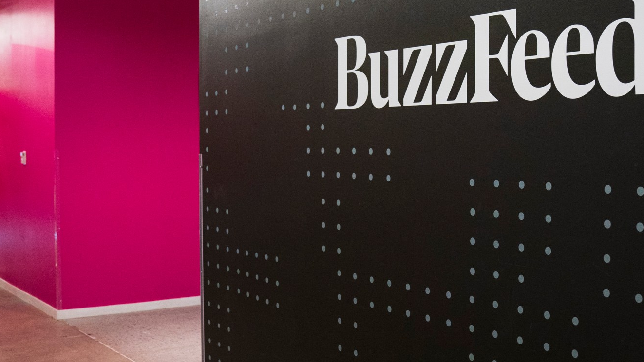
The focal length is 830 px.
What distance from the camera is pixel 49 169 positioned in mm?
7066

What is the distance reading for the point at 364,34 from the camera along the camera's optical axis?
10.4 ft

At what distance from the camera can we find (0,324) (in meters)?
6.78

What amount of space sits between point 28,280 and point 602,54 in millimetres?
6575

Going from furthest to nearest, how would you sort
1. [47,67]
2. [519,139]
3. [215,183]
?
[47,67] → [215,183] → [519,139]

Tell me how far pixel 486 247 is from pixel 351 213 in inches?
30.2

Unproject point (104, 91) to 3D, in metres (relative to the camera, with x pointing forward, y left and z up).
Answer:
(7.04, 1.77, 0.73)

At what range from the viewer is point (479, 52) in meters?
2.63

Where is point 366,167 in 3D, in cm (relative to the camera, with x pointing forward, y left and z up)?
(318, -17, 5)

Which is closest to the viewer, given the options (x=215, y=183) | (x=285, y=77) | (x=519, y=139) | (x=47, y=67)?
(x=519, y=139)

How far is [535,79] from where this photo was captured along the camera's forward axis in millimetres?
2420

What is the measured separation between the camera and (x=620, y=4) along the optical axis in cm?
214

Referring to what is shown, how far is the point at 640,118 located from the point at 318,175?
1.61 metres

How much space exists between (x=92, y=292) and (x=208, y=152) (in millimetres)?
3081

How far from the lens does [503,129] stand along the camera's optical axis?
8.35 feet

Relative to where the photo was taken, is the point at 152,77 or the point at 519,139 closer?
the point at 519,139

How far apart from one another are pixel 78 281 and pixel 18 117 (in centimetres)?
186

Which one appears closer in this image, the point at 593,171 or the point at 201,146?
the point at 593,171

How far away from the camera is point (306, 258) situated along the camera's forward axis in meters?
3.58

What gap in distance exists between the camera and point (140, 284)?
7.19 meters

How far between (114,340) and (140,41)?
2513 millimetres

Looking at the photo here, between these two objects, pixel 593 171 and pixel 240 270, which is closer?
pixel 593 171

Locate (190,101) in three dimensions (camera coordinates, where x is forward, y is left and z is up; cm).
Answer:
(734, 112, 69)
